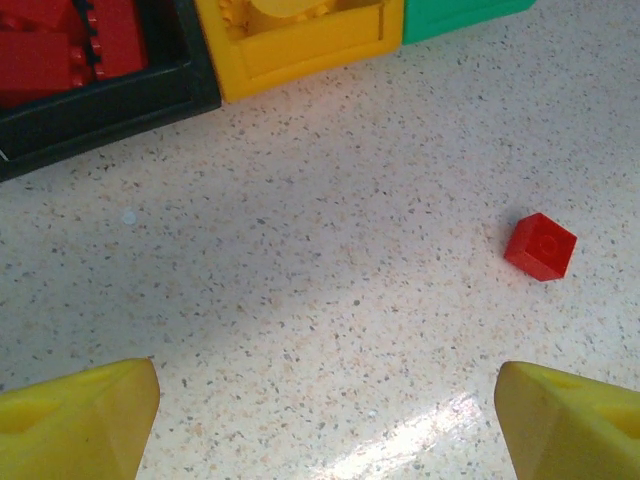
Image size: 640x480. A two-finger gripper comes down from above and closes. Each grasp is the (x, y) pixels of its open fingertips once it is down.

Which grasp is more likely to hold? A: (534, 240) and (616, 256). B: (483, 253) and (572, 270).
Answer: B

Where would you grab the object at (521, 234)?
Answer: [[486, 221], [572, 278]]

